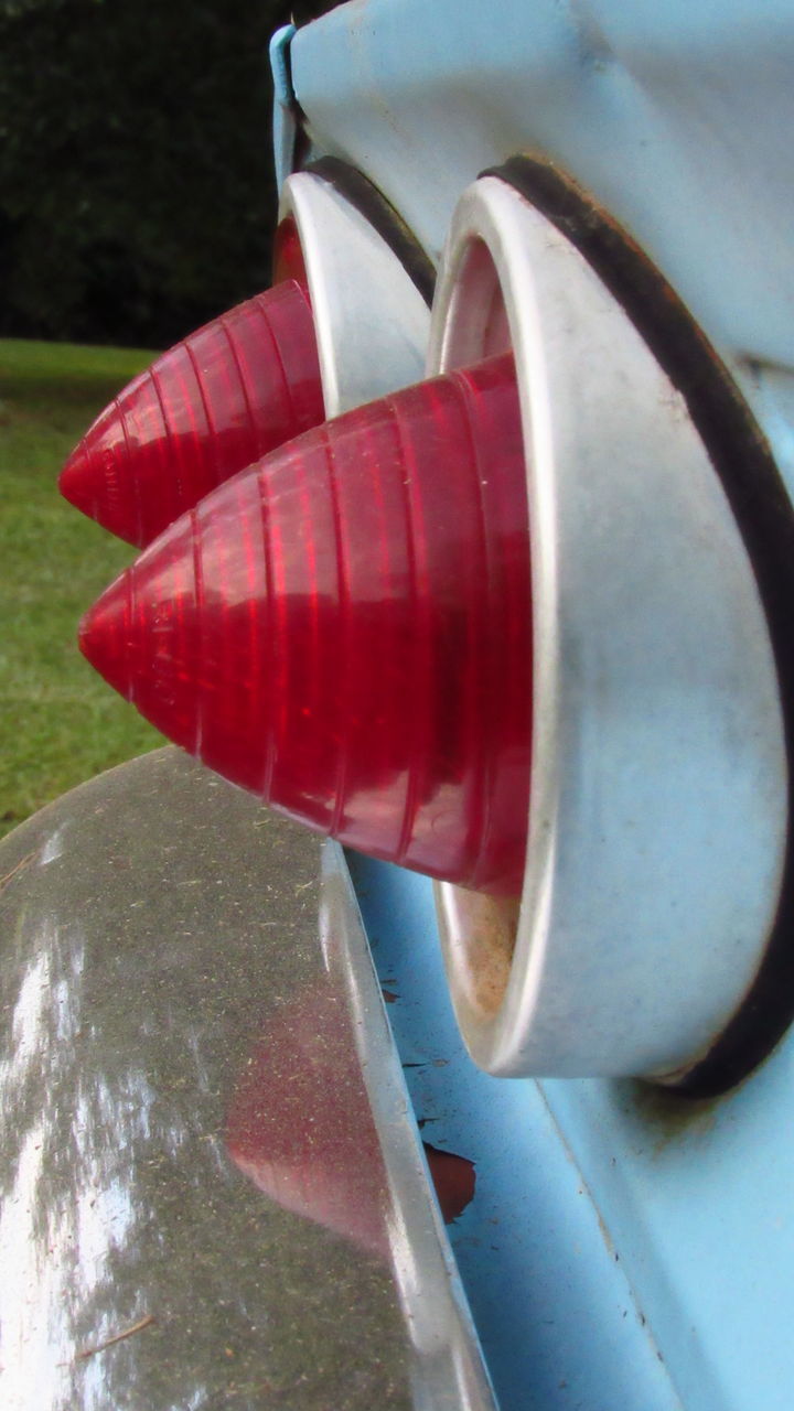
The round chrome housing at <612, 691> — how long is it?
(1) 31.7 centimeters
(2) 15.9 centimeters
Answer: 2
is the red conical tail light lens at <356, 629> over 6 centimeters wide
(1) Yes
(2) No
Answer: 1
please estimate depth for the black rubber gasket at <378, 219>
(1) 113.7 centimeters
(2) 59.6 centimeters
(3) 216.9 centimeters
Answer: 2
How far is the round chrome housing at <612, 691> from where the picture was taken?
(1) 38.8 centimeters
(2) 24.6 centimeters
Answer: 1
